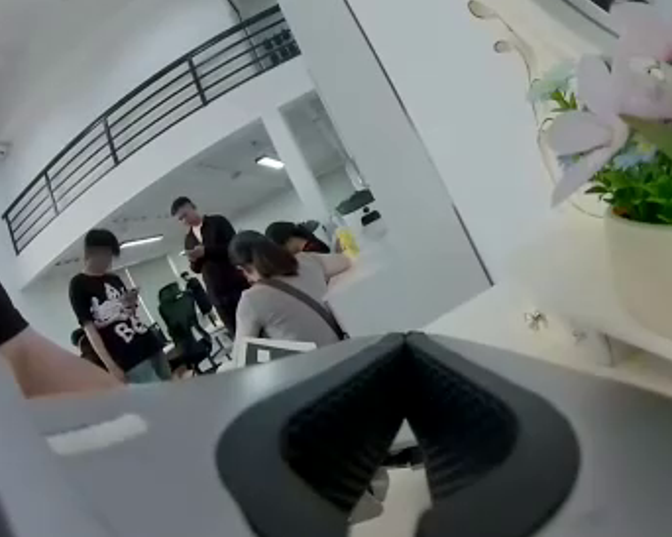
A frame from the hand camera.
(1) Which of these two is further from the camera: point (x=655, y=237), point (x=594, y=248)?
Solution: point (x=594, y=248)
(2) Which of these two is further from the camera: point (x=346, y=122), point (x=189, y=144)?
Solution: point (x=189, y=144)
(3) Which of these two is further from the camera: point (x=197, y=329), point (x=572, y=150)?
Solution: point (x=197, y=329)
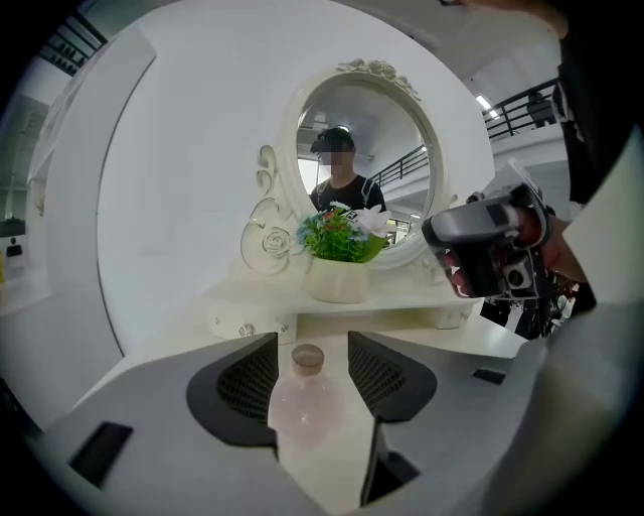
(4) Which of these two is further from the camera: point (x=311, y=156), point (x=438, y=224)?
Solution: point (x=311, y=156)
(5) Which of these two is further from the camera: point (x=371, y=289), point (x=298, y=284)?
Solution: point (x=371, y=289)
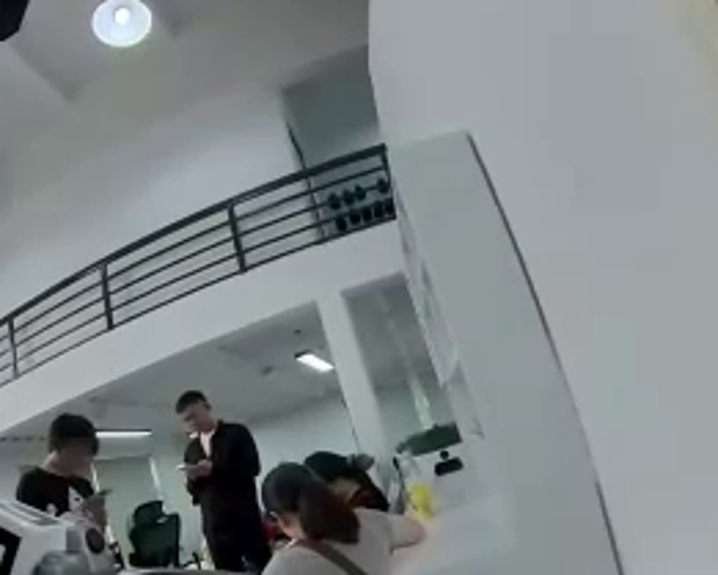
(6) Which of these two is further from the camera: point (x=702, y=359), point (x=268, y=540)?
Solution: point (x=268, y=540)
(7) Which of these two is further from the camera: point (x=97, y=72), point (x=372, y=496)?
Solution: point (x=97, y=72)
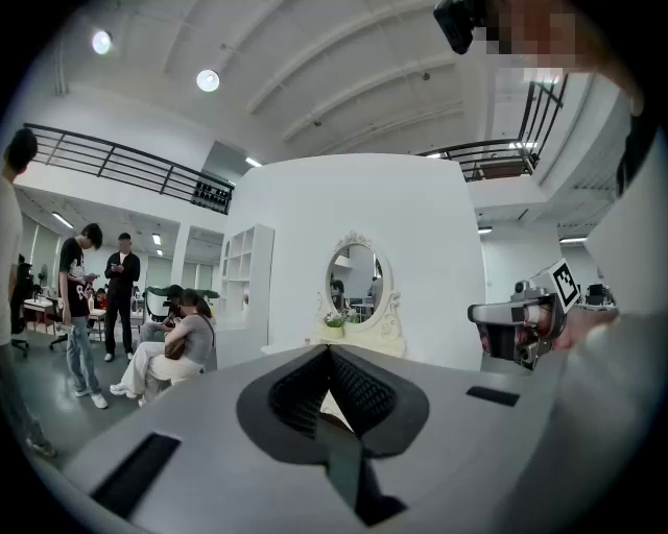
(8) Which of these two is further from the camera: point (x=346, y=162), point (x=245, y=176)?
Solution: point (x=245, y=176)
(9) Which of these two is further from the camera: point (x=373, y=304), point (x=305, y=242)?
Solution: point (x=305, y=242)
